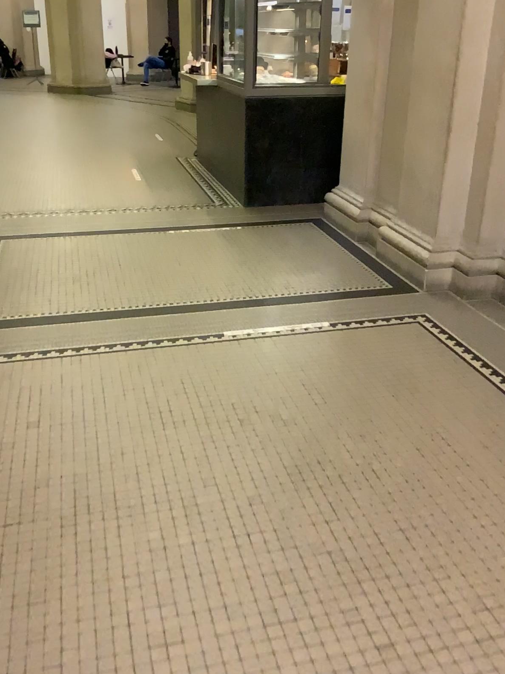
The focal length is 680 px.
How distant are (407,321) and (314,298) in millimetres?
560

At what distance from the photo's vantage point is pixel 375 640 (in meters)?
1.82

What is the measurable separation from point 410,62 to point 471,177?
104 cm

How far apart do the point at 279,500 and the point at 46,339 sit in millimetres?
1688

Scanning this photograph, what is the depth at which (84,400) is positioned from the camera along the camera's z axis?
115 inches

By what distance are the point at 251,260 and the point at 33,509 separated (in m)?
2.72

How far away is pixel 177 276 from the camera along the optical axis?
4318 mm

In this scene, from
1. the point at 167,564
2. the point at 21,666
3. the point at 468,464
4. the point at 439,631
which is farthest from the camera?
the point at 468,464

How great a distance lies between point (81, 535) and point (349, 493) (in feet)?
2.97

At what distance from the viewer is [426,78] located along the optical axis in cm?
426

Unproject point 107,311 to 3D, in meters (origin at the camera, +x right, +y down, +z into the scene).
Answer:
(-0.81, -0.14, 3.78)

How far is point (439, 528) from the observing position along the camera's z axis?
2.23 metres

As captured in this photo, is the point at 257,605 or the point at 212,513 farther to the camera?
the point at 212,513

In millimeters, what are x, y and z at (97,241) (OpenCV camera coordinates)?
(-1133, -701, 4927)

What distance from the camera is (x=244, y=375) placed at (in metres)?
3.16

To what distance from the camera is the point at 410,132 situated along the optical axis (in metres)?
4.52

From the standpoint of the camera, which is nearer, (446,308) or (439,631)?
(439,631)

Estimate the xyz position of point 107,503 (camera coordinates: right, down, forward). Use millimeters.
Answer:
(-487, 556, 2293)

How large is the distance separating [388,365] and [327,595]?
1.53 m

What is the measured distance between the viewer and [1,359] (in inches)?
129

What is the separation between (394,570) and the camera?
2.06 meters

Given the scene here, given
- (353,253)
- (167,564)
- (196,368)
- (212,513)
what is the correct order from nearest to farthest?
(167,564)
(212,513)
(196,368)
(353,253)
